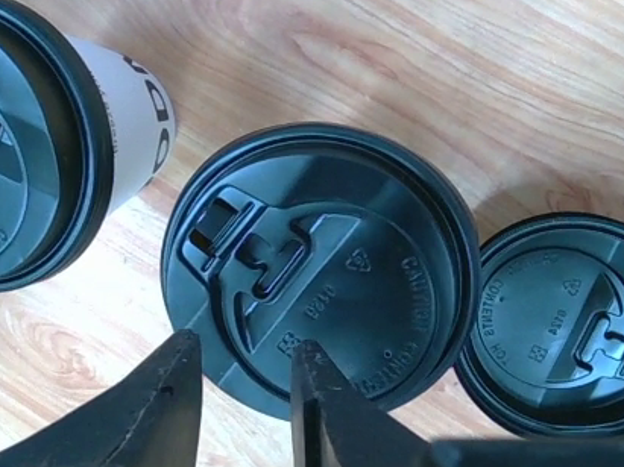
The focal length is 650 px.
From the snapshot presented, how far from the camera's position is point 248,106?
285 millimetres

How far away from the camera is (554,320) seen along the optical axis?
264 millimetres

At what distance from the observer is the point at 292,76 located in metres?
0.280

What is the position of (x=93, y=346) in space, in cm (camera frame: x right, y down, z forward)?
(-11.1, 5.7, 32.0)

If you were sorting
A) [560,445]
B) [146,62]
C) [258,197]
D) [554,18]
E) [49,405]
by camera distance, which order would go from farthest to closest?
[49,405] > [146,62] > [554,18] > [258,197] > [560,445]

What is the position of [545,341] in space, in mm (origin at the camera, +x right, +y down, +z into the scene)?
(94, 44, 267)

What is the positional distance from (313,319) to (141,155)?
0.327 ft

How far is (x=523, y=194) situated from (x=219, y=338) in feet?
0.516

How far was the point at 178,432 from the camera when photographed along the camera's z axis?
12.0cm

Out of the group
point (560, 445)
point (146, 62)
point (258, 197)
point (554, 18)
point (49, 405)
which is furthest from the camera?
point (49, 405)

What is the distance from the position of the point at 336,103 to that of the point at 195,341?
0.532 ft

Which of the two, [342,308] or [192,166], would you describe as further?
[192,166]

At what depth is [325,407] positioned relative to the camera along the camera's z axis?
9.6 centimetres

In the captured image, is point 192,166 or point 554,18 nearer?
point 554,18

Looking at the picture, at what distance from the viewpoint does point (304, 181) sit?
0.166 m

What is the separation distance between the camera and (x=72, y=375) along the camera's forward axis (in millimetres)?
326

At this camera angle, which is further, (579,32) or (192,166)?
(192,166)

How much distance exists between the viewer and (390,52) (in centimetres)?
27.3

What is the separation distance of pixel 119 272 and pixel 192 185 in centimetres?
15.1

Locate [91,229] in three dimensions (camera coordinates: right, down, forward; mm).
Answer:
(-66, -1, 191)

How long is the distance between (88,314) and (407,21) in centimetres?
20.1

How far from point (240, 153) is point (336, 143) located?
0.026 meters

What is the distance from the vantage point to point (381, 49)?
273 mm
